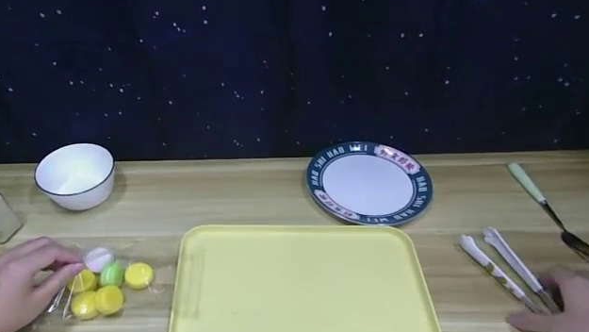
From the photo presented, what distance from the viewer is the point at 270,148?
2.451ft

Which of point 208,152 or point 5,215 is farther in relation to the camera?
point 208,152

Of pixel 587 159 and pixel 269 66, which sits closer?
pixel 269 66

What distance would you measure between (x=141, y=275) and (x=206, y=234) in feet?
0.340

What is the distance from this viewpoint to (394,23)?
59.4 centimetres

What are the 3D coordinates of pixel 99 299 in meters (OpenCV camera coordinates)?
(-0.233, 0.177, 0.530)

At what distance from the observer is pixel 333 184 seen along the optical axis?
0.715 meters

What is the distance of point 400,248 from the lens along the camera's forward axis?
62.4 centimetres

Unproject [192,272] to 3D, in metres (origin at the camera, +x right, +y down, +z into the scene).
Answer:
(-0.130, 0.150, 0.583)

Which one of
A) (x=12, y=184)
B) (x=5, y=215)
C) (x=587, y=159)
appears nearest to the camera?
(x=5, y=215)

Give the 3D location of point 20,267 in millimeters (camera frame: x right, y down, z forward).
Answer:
(-290, 120, 456)

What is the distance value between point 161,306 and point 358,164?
1.232 ft

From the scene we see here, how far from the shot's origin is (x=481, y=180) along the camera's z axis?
29.39 inches

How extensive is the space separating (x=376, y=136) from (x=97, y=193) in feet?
1.439

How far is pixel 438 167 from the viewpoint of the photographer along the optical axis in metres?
0.765

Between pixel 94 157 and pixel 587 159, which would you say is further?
pixel 587 159

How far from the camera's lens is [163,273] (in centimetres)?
58.5

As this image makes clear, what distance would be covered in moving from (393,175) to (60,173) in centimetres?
49.7

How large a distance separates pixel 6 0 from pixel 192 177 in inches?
14.71

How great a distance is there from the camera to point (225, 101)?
648 mm

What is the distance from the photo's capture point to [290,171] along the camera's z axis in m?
0.725

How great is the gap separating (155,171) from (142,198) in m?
0.065

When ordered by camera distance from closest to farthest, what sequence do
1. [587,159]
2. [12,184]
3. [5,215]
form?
[5,215] → [12,184] → [587,159]
